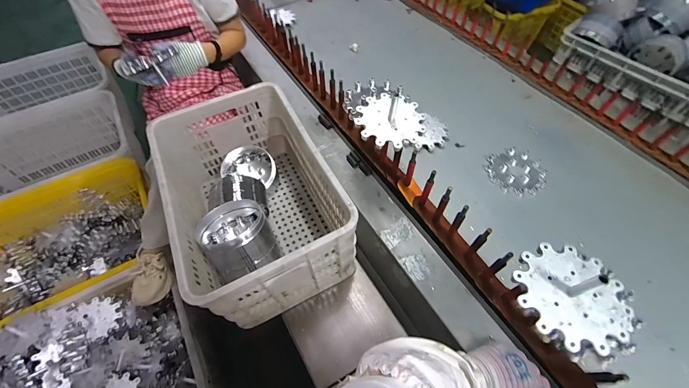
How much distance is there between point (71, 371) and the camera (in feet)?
3.02

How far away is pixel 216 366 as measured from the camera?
1322 mm

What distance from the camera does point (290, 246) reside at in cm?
85.6

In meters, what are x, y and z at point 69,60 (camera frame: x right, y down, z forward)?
(-1.844, -0.893, 2.008)

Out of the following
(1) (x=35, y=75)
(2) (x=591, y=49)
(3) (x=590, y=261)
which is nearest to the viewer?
(3) (x=590, y=261)

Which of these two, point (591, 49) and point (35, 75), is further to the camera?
point (35, 75)

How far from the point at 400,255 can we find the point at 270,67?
2.666 feet

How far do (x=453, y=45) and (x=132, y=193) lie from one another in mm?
1658

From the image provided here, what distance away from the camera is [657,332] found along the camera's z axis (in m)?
0.57

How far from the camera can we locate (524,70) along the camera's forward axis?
98.4 centimetres

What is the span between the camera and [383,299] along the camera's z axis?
0.79 m

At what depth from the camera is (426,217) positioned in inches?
27.38

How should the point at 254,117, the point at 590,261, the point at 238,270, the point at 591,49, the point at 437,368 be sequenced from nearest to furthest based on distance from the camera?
the point at 437,368
the point at 590,261
the point at 238,270
the point at 254,117
the point at 591,49

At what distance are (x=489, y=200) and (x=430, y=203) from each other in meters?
0.16

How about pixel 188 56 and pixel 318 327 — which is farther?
pixel 188 56

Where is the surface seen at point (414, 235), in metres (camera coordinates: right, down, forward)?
(0.163, 0.097, 0.697)

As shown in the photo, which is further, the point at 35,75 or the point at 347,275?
the point at 35,75

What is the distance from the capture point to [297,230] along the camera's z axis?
0.89 metres

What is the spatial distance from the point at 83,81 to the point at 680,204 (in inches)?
122.22

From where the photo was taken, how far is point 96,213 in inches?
56.03

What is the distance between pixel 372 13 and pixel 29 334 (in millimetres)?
1708

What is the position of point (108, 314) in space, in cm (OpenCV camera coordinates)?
(-80.1, 41.0, 102.0)

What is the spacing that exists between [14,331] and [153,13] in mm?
1072
